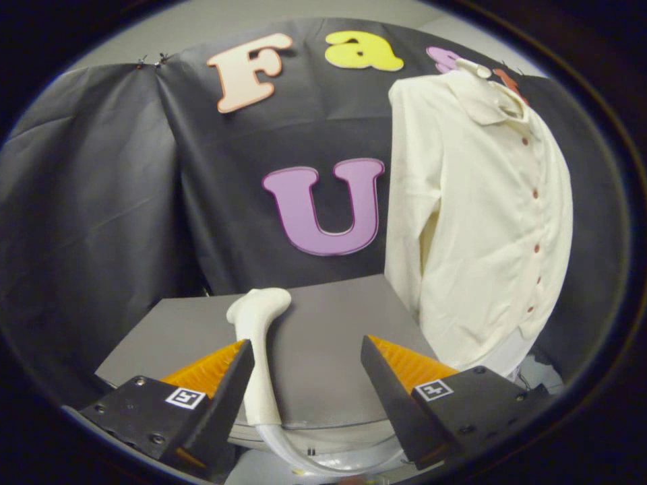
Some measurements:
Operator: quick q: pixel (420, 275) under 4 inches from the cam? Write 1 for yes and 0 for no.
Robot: 0
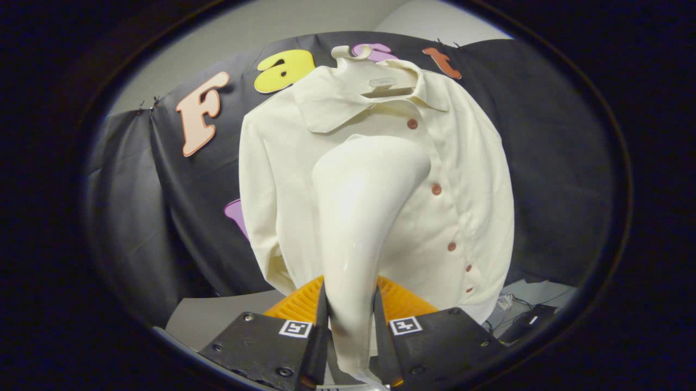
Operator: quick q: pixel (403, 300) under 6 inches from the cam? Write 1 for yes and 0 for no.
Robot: 1
